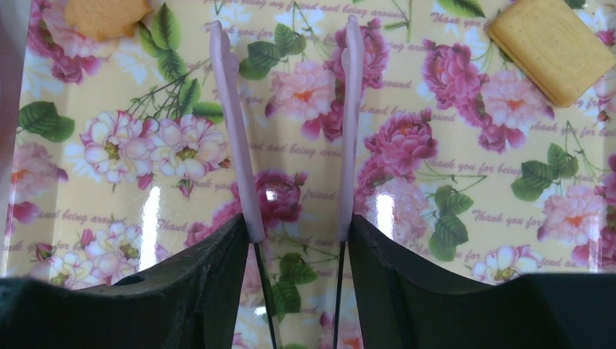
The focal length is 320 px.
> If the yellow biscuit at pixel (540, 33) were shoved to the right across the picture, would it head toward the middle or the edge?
the edge
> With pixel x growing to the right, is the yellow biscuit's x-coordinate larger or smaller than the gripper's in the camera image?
larger
